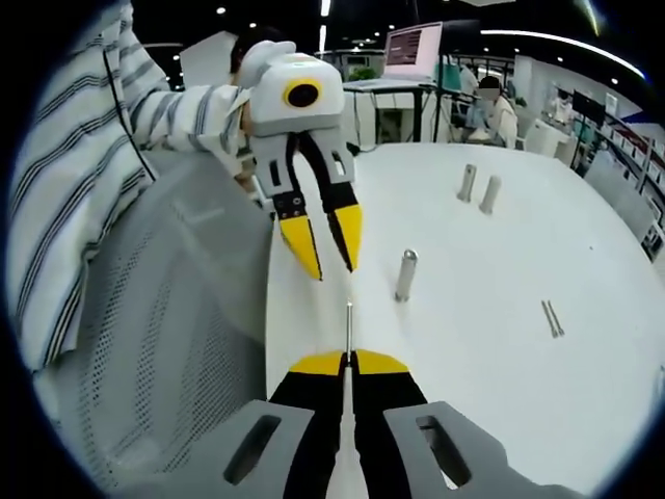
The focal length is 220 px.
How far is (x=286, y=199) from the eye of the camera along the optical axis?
151 mm

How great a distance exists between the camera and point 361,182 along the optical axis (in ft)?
1.280

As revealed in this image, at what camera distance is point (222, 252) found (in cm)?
22.9

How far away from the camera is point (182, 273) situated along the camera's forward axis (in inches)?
6.84

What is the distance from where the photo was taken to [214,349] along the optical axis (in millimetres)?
177

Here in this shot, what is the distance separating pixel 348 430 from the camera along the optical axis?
133 millimetres

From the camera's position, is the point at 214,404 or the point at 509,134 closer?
the point at 214,404

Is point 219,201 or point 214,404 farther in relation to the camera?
point 219,201

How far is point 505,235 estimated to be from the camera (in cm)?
26.8

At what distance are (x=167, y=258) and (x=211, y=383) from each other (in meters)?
0.125

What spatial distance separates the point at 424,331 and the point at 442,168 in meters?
0.373

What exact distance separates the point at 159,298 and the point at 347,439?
19.8cm

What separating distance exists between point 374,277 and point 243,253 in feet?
0.535

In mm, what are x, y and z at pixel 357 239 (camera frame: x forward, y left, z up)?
(156, -10, 10)

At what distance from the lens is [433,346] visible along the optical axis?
0.178m

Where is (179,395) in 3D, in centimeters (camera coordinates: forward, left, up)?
(11.6, 13.7, -11.8)

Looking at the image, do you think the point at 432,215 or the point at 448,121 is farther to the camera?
the point at 448,121

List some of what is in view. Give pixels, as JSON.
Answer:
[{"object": "mesh chair", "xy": [165, 313]}, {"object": "cotter pin", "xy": [348, 323]}]
